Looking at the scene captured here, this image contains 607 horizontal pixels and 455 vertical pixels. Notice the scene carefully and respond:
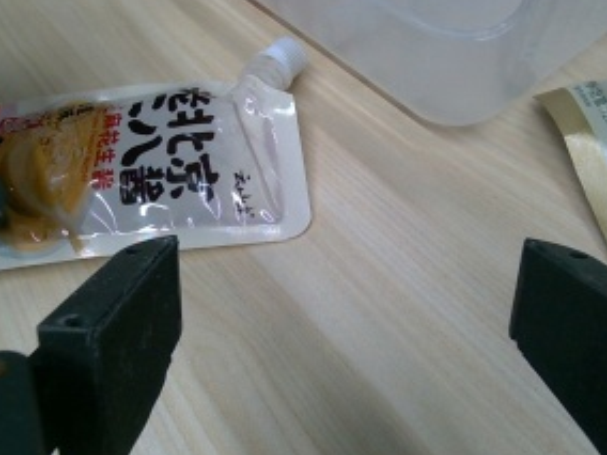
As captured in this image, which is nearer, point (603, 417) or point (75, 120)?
point (603, 417)

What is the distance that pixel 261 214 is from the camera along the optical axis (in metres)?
0.175

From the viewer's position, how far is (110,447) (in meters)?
0.066

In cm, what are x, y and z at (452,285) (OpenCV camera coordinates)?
(4.8, 1.9, 15.2)

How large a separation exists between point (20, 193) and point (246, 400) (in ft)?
0.378

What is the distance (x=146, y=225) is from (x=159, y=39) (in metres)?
0.126

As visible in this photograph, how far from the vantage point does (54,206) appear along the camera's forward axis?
0.561 ft

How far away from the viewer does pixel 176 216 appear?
171mm

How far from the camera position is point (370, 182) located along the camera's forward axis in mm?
178

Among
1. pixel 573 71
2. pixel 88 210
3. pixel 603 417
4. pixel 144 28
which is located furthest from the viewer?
pixel 144 28

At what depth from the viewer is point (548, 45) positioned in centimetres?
16.8

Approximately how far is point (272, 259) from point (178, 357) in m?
0.045

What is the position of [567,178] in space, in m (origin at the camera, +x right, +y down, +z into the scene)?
(0.095, -0.018, 0.167)

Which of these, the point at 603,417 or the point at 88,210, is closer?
the point at 603,417

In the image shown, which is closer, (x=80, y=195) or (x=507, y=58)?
(x=507, y=58)

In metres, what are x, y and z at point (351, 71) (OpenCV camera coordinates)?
(0.022, -0.071, 0.212)

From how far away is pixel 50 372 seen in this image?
0.062 metres

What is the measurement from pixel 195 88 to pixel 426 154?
0.102 m

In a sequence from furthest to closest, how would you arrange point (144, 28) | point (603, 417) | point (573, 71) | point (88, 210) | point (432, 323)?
point (144, 28) → point (573, 71) → point (88, 210) → point (432, 323) → point (603, 417)

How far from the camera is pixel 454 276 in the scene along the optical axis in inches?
6.02

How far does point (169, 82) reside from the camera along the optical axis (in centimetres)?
22.4

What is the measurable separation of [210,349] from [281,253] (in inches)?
1.61

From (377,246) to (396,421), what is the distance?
5.8cm
